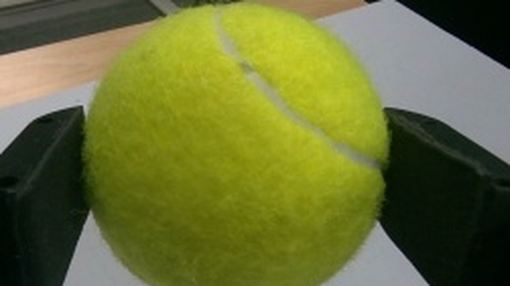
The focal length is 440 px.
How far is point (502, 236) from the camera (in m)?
0.078
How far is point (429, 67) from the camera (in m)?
0.491
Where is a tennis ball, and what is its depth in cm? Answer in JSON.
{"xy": [236, 140], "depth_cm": 8.1}
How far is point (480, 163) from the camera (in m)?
0.081
